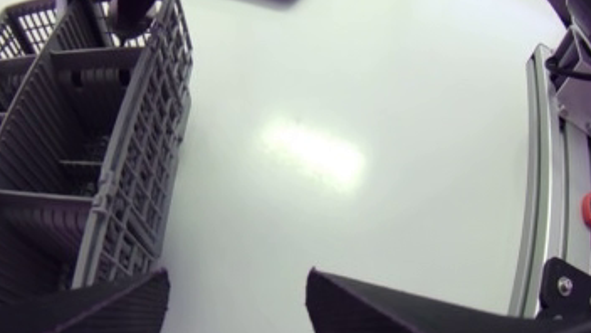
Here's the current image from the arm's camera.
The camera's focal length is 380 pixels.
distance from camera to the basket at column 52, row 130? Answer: Approximately 209 mm.
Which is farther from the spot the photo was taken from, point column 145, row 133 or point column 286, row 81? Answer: Point column 286, row 81.
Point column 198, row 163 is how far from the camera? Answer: Approximately 292 mm.
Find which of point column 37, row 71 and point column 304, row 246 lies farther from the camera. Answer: Point column 304, row 246.
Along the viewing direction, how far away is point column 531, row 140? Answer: Approximately 333 mm.
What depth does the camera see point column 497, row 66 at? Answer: Approximately 392 mm.
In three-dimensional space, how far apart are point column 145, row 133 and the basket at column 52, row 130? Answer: Approximately 75 mm.
